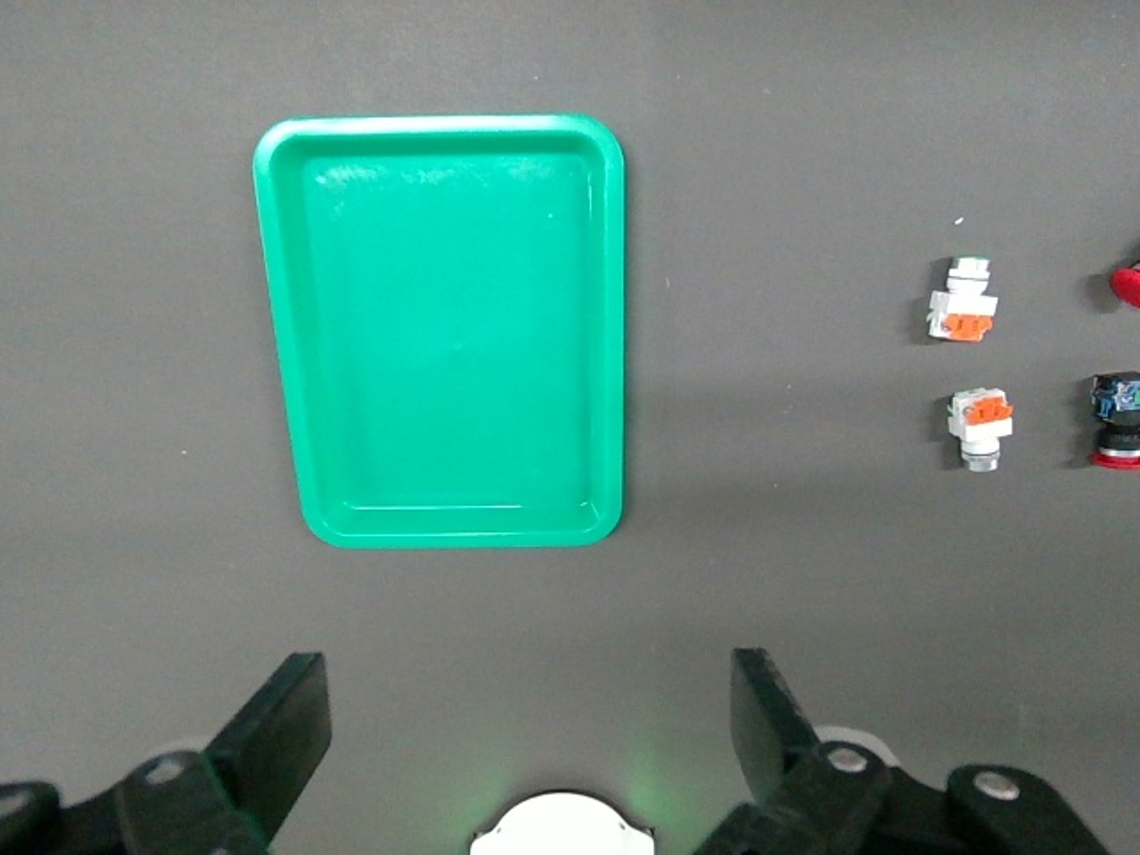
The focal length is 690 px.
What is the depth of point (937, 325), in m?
0.530
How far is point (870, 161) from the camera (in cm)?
51.3
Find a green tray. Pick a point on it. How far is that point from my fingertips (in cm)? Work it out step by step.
Where the fingertips would meet: at (532, 696), depth ~ 16.4 cm
Green tray: at (446, 250), depth ~ 53.2 cm
Forward = object depth - fingertip depth = 53.2 - 16.4 = 36.8 cm
Right of the fingertips ~ -8.9 cm
Down from the fingertips ~ -20.5 cm
Distance = sqrt(forward**2 + right**2 + down**2) = sqrt(36.8**2 + (-8.9)**2 + (-20.5)**2) = 43.1 cm
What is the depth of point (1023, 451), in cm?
58.5
